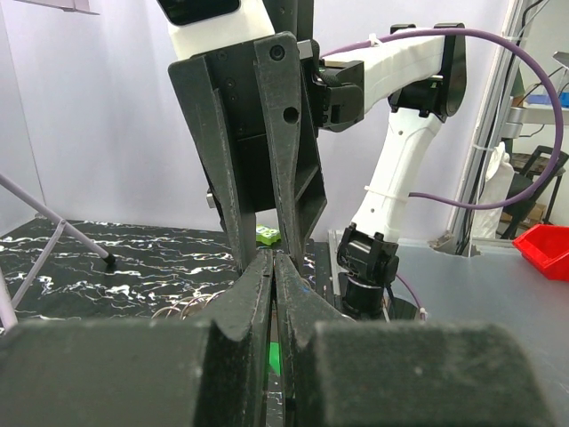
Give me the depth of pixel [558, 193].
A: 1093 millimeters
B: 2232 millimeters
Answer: B: 2232 millimeters
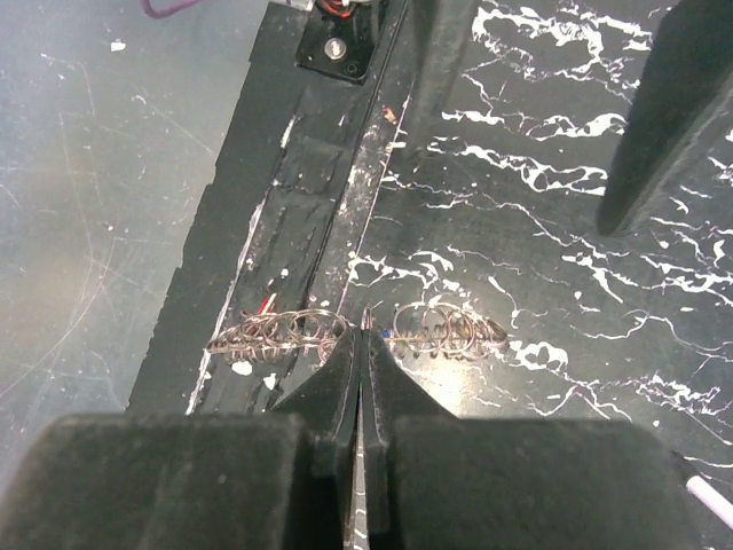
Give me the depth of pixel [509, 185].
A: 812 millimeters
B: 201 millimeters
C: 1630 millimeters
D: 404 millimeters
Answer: D: 404 millimeters
